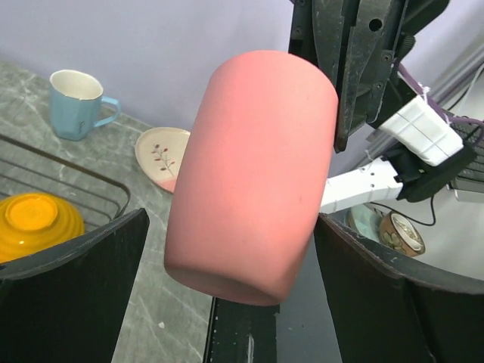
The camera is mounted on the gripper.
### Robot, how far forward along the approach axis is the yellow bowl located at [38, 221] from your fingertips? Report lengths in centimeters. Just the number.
11.7

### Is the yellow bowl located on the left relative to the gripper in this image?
Yep

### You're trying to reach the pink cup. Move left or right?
right

